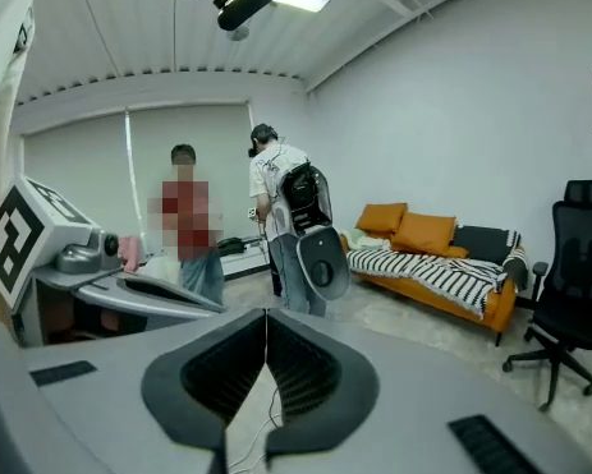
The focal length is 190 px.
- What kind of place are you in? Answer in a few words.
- An indoor room with pale walls
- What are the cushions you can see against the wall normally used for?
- They are normally used to make sitting or leaning back more comfortable.
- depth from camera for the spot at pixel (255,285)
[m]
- About 2.50 m
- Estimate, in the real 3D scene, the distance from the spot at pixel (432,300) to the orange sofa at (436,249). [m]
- About 0.49 m
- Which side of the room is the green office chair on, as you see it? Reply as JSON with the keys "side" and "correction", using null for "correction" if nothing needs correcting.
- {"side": "right", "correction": "The office chair is black, not green."}
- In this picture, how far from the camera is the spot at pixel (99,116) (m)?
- About 1.48 m
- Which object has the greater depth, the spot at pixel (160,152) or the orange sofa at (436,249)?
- The spot at pixel (160,152)
